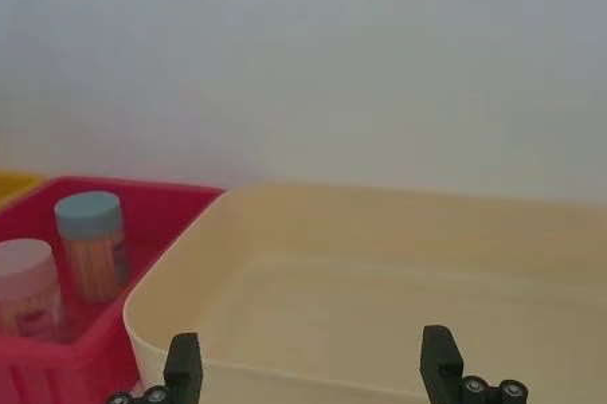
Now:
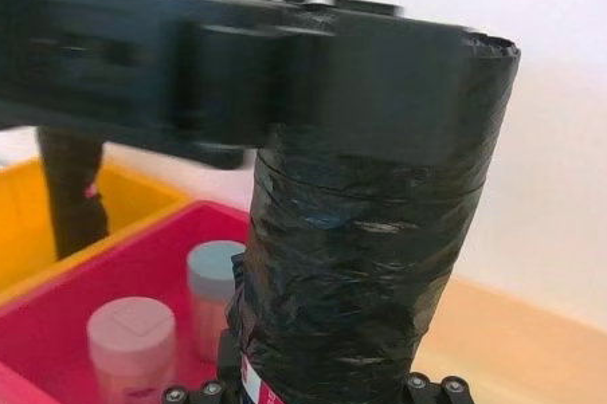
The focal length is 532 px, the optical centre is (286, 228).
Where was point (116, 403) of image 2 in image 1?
[11, 332]
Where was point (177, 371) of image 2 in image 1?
[67, 316]
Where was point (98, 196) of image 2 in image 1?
out of view
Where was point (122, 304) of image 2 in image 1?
out of view
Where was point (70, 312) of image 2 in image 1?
out of view
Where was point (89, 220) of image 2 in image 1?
out of view
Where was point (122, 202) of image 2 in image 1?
out of view
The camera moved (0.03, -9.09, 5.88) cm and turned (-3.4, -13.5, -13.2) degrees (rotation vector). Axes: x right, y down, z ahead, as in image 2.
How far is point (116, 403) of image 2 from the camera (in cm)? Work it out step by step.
Same point in image 1: (11, 332)
Lens distortion: small
Corrected for the turn = (11, 332) rotated by (3.4, 13.5, 13.2) degrees = (144, 246)
Disparity in y = 246 − 403 = -157 px
Pixels from centre = 246 − 228 = 18 px
Depth = (focal length × move down − pixels from centre × move ahead) / disparity = (532 × (-9.09) − 18 × 5.88) / (-157) = (-4835.88 − 105.84) / (-157) = -4941.72 / (-157) = 31.5 cm
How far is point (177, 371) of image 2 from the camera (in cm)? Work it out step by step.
Same point in image 1: (67, 316)
Lens distortion: small
Corrected for the turn = (67, 316) rotated by (3.4, 13.5, 13.2) degrees = (193, 245)
Disparity in y = 245 − 371 = -126 px
Pixels from centre = 245 − 228 = 17 px
Depth = (focal length × move down − pixels from centre × move ahead) / disparity = (532 × (-9.09) − 17 × 5.88) / (-126) = (-4835.88 − 99.96) / (-126) = -4935.84 / (-126) = 39.2 cm
